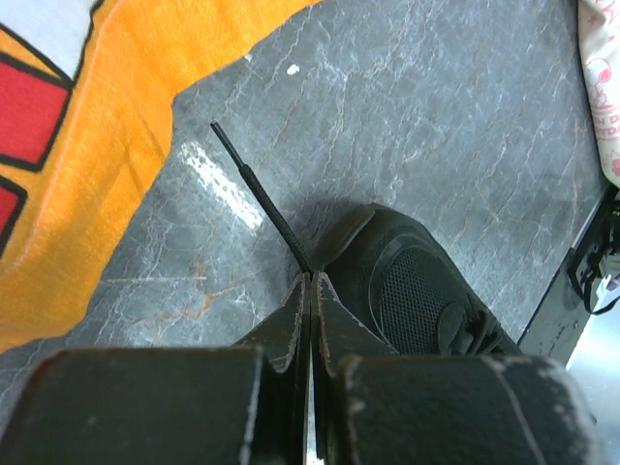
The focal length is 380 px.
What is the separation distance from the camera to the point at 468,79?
0.293 m

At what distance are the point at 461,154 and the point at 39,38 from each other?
0.276 metres

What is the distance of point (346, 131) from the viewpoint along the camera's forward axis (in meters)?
0.235

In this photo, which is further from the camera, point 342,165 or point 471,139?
point 471,139

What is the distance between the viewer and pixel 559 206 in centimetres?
40.3

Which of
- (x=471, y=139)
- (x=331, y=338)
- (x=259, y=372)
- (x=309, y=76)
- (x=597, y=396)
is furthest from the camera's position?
(x=597, y=396)

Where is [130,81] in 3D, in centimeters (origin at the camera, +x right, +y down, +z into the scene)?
(-6.5, -5.4, 13.3)

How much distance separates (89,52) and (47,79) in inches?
0.85

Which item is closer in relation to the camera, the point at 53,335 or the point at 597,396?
the point at 53,335

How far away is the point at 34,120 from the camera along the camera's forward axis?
0.094 m

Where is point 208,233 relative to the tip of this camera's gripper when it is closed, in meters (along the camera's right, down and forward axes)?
(-0.053, -0.019, 0.046)

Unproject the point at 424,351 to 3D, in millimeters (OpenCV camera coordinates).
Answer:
(56, 60, 194)

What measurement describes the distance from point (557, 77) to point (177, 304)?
40.0 centimetres

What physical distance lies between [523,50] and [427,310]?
0.891ft

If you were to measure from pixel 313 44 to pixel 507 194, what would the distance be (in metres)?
0.230

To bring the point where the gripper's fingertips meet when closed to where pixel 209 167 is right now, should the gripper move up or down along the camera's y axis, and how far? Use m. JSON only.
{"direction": "up", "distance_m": 0.052}

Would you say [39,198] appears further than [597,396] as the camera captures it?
No

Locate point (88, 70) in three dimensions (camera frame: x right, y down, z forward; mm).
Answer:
(-68, -49, 112)

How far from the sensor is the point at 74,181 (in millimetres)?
106

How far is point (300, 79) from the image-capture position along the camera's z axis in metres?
0.213

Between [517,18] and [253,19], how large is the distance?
0.862 ft

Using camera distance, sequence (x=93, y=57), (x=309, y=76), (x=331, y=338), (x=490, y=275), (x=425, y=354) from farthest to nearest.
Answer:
(x=490, y=275) → (x=309, y=76) → (x=425, y=354) → (x=93, y=57) → (x=331, y=338)

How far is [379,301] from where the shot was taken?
0.186 metres

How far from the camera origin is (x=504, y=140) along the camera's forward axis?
1.082 ft

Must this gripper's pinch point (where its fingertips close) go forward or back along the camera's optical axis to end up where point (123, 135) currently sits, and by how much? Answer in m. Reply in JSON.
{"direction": "back", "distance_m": 0.022}

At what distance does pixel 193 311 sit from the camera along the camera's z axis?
0.197 m

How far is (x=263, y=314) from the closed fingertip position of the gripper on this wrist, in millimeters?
81
